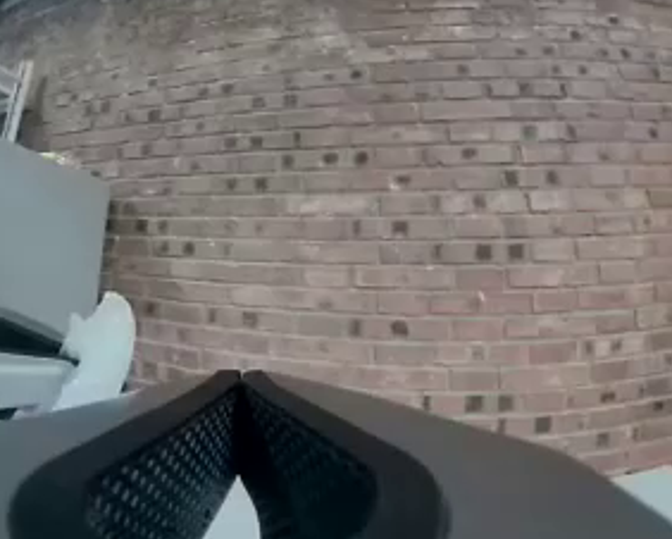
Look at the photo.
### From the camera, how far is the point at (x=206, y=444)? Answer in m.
Somewhere near 0.092 meters.

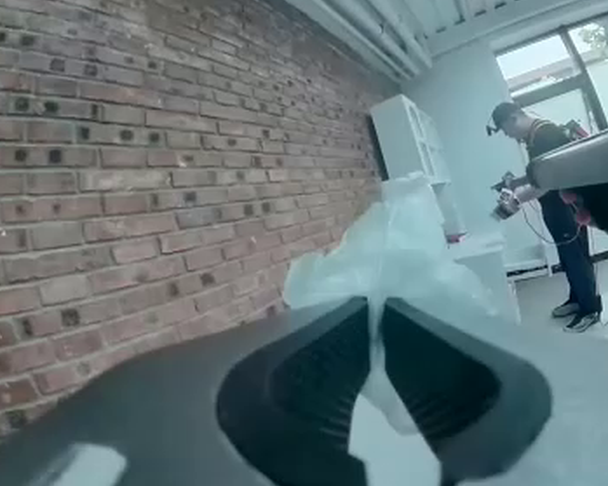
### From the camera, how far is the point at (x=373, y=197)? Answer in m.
Somewhere near 1.540 meters.

